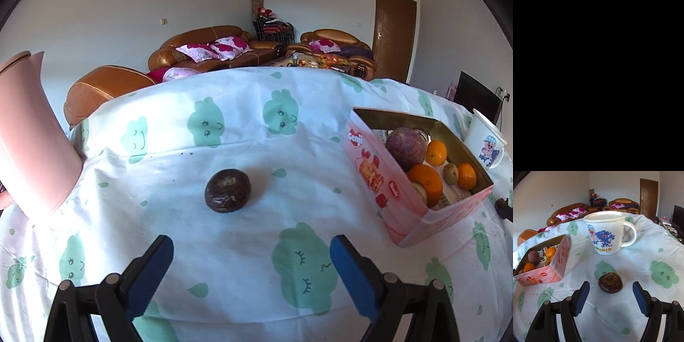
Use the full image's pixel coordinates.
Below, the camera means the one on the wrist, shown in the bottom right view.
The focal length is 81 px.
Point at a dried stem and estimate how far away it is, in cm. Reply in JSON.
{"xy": [610, 283], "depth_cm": 12.6}
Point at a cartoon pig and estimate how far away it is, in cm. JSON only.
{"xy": [592, 233], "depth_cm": 16.5}
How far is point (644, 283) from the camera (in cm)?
13.6
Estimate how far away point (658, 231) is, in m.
0.18
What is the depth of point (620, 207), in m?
2.72
